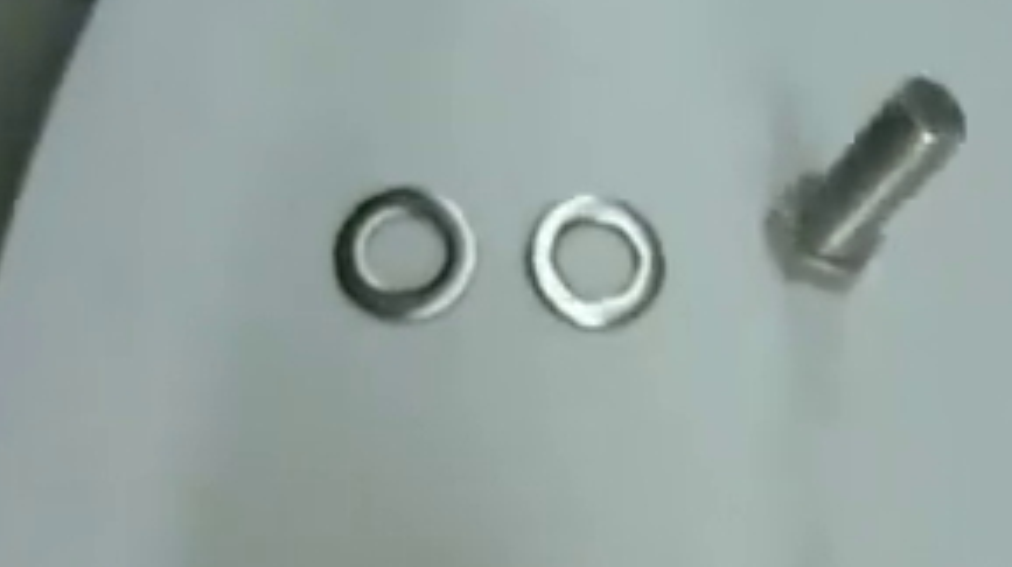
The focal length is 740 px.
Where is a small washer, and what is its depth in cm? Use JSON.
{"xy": [576, 215], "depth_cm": 19.1}
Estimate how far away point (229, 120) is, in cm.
19.8
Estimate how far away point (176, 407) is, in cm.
17.1
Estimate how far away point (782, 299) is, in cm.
18.7
